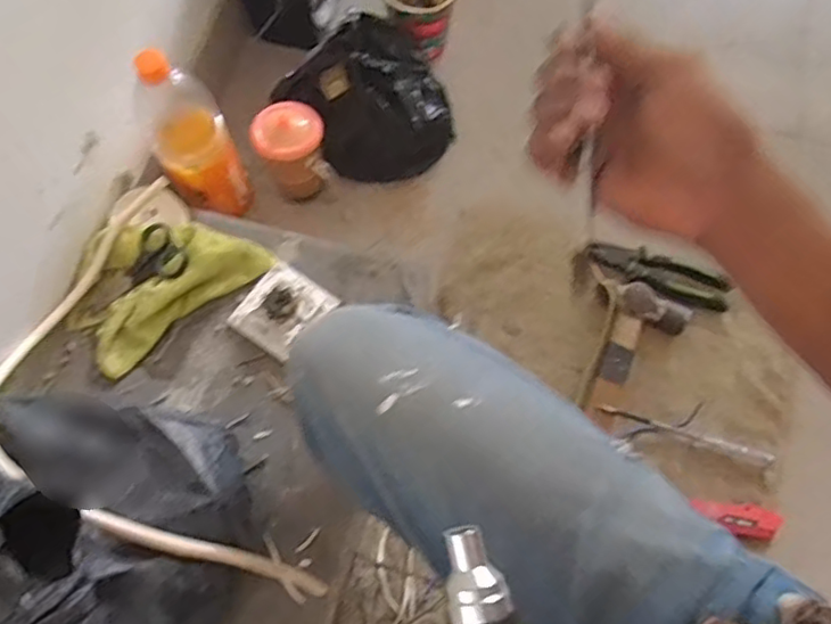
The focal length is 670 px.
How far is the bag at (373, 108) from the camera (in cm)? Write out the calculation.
Opposite edges: (318, 44), (431, 167)
True size ≈ 21.4 cm
Apparent size = √((431 − 318)² + (167 − 44)²) = 167 px
Depth = focal length × true size ÷ apparent size = 670 × 21.4 ÷ 167 = 85.9 cm
